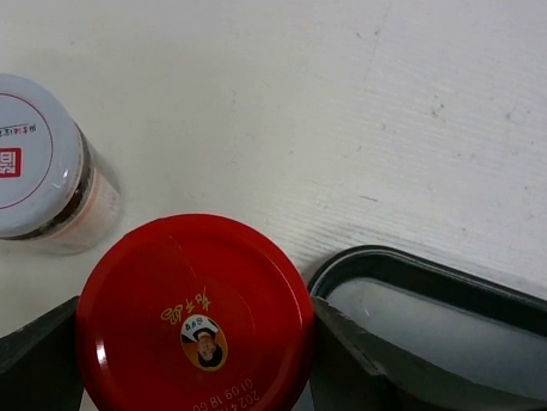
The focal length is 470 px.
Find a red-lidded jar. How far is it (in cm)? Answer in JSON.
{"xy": [195, 330], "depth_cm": 12.6}
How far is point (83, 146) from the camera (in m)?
0.185
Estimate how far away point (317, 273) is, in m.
0.241
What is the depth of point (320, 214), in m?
0.267
